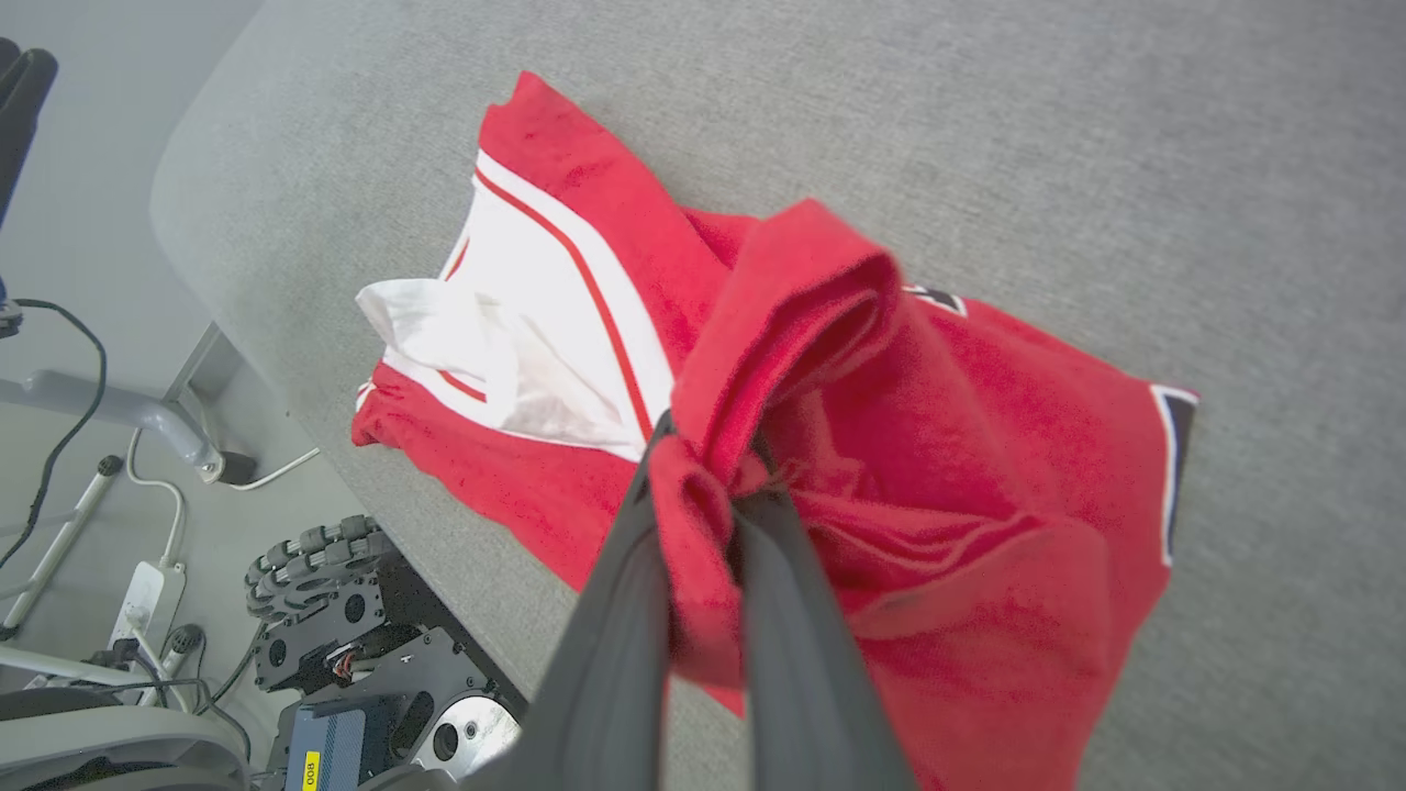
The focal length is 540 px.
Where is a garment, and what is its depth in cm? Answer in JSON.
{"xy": [979, 452], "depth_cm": 12.6}
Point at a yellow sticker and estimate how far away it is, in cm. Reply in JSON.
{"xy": [314, 756], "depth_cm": 44.3}
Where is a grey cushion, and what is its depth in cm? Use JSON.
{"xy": [1115, 163], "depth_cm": 16.6}
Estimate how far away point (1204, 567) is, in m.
0.133
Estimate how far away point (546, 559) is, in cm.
20.5
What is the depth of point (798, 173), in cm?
20.4
